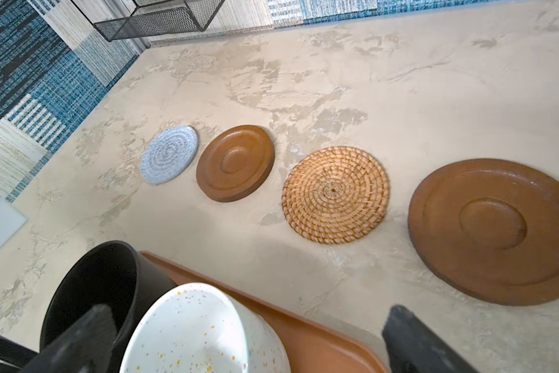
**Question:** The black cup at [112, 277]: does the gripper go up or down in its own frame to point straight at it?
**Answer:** Down.

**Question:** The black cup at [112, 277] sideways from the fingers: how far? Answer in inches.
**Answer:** Left 4.7 in.

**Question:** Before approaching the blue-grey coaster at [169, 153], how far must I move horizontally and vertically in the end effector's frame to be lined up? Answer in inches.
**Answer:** Left 4.7 in, down 4.1 in.

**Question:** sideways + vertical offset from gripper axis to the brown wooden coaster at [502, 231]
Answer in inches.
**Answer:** Right 7.6 in, down 2.1 in.

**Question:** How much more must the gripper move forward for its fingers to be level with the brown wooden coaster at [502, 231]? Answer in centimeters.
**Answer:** 10.7 cm.

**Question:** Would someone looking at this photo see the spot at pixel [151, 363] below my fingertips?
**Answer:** Yes.

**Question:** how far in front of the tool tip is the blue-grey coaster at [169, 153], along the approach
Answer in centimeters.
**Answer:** 34.7 cm.

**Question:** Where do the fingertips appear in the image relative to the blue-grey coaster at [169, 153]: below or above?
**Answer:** Below.

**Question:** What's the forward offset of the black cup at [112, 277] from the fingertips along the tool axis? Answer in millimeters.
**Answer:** 127 mm.

